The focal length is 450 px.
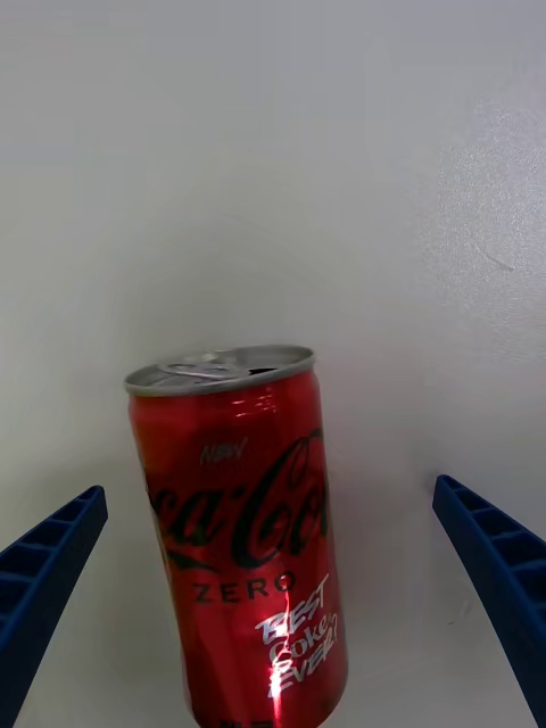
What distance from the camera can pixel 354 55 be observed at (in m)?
0.125

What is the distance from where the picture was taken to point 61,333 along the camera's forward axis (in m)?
0.167

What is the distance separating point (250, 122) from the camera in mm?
135

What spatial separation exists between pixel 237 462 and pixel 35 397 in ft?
0.373

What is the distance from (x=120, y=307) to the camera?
159 mm

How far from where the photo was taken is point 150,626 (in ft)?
0.611

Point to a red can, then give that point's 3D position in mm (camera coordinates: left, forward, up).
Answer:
(245, 535), at (6, 105, -40)

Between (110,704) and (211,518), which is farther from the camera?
(110,704)

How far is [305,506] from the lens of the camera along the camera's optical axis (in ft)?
0.362

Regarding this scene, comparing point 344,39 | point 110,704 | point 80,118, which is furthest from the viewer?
point 110,704

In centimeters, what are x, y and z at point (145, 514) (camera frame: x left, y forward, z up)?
(5.0, 17.5, -5.9)

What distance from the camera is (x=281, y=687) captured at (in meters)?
0.113

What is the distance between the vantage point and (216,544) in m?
0.106

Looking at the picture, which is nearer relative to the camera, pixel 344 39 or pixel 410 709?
pixel 344 39

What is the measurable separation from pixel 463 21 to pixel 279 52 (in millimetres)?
50

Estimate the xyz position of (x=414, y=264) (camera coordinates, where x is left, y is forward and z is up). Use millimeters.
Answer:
(-42, 132, 30)

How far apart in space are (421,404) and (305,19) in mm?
118

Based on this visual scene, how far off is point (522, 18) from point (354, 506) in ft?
0.483
